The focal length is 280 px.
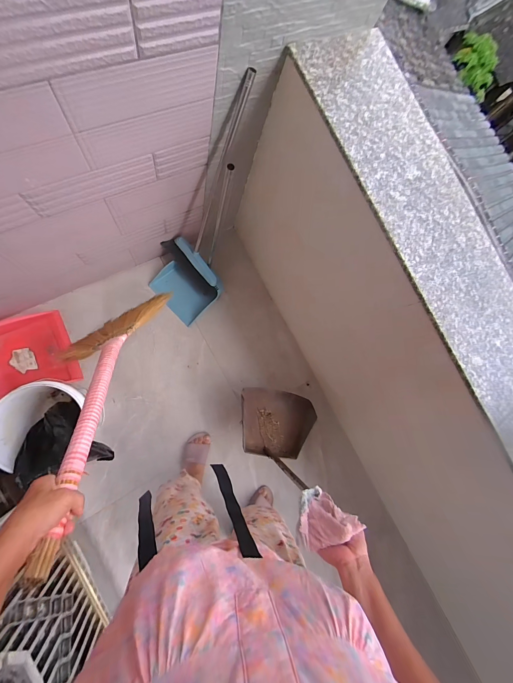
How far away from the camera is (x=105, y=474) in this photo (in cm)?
106.8

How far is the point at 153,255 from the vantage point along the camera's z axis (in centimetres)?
114.4

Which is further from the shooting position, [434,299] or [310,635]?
[434,299]

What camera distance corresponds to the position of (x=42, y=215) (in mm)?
685

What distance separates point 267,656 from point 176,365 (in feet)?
3.323

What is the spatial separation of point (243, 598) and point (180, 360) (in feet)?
3.118

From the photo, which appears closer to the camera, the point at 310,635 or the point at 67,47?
the point at 310,635

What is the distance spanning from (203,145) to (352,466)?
1.370 m

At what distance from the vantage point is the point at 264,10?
0.493 metres

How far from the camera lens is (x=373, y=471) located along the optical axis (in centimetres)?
124.1

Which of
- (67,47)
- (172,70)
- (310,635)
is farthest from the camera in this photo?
(172,70)

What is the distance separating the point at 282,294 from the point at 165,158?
0.653 meters

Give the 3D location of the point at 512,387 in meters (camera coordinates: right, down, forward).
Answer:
(0.544, 0.097, 0.600)

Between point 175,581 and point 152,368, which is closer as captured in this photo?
point 175,581

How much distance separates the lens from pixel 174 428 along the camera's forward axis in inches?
45.89

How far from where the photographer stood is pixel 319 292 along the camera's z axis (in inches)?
40.02

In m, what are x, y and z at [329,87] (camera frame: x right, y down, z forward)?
(0.150, -0.525, 0.584)

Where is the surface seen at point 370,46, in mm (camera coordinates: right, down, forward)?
(252, -651, 624)

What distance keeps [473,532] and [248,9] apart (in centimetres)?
131.9

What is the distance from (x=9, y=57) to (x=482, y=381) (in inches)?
37.50

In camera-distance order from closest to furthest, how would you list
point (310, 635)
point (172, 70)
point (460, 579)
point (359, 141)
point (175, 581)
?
1. point (310, 635)
2. point (175, 581)
3. point (172, 70)
4. point (359, 141)
5. point (460, 579)

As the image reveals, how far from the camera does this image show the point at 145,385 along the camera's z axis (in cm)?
113.6

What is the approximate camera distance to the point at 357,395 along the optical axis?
3.628ft
